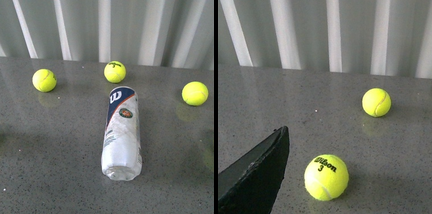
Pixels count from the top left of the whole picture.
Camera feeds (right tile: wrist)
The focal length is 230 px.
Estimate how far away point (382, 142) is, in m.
0.47
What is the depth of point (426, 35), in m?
0.66
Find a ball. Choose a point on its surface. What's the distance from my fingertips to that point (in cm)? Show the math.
Where the fingertips would meet: at (380, 136), depth ≈ 10.2 cm
Ball: at (326, 178), depth ≈ 32.7 cm
Ahead = object depth − fingertip depth = 32.7 − 10.2 = 22.5 cm
Right of the fingertips ≈ -5.7 cm
Down from the fingertips ≈ 10.7 cm
Distance = √(ahead² + right² + down²) = √(22.5² + (-5.7)² + 10.7²) = 25.6 cm
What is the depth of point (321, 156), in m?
0.36
